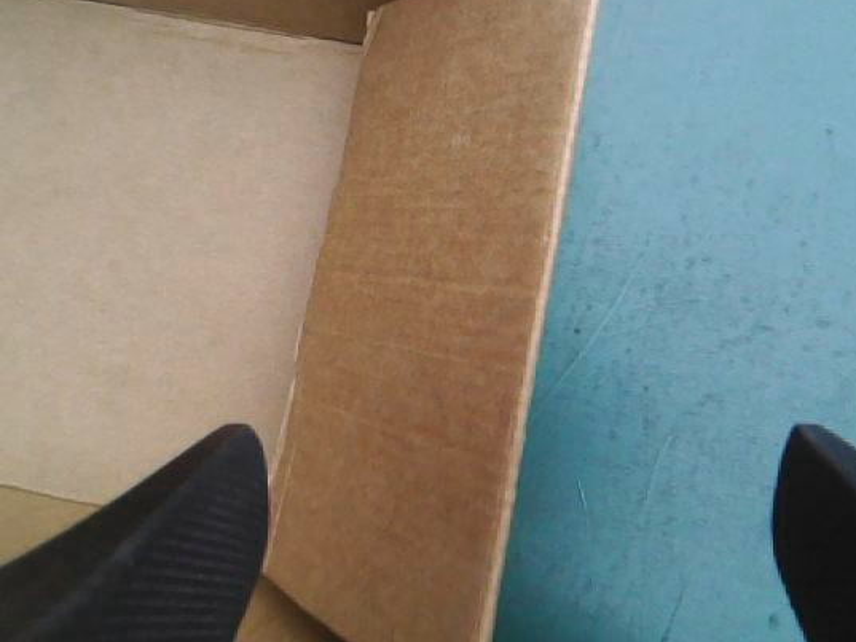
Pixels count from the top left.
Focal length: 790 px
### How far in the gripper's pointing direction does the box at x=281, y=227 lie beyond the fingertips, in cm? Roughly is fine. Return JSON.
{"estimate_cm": 17}

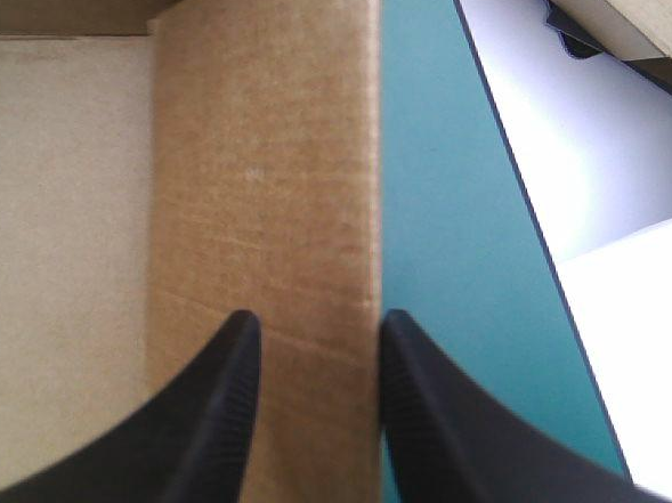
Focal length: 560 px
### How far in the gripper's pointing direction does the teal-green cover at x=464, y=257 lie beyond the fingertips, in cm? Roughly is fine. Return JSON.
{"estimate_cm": 10}

